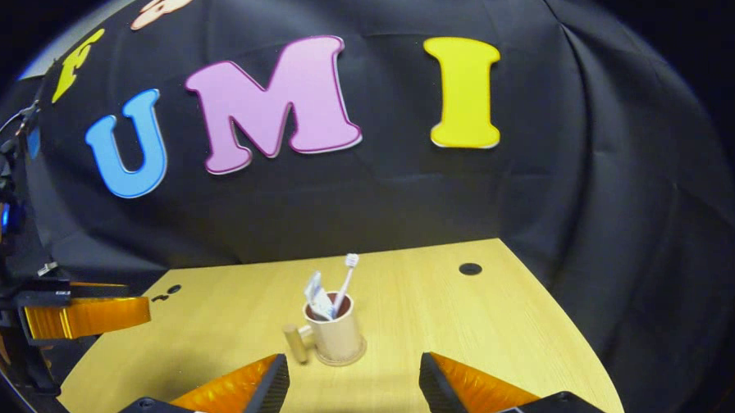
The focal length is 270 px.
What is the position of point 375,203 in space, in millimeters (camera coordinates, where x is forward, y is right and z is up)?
(625, 19, 8)

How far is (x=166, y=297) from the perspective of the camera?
0.565 metres

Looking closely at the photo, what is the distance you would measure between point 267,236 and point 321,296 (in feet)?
1.282

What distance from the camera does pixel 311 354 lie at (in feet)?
1.206

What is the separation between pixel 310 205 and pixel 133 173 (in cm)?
53.0

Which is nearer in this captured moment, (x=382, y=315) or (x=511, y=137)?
(x=382, y=315)

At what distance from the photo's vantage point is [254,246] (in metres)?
0.685

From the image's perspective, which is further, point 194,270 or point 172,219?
point 194,270

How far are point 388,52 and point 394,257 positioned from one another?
556 millimetres

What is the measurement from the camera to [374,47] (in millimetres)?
464

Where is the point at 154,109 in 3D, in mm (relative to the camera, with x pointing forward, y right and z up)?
(459, -515, 312)

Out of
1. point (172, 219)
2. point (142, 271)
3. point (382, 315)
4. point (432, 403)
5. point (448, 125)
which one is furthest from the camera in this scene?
point (142, 271)

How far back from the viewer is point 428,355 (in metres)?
0.128

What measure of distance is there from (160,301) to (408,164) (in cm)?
80.4

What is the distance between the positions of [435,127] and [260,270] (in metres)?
0.617

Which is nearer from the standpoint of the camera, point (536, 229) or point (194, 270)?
point (536, 229)

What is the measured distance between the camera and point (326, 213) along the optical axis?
0.634 metres

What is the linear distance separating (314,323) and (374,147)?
415 mm

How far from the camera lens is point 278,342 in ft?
1.300

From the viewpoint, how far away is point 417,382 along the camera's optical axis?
0.288 meters

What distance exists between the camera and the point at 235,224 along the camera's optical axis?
2.101 feet

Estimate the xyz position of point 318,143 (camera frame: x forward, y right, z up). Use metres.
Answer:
(0.550, -0.102, 0.156)

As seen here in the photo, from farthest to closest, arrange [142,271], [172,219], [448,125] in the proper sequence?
1. [142,271]
2. [172,219]
3. [448,125]
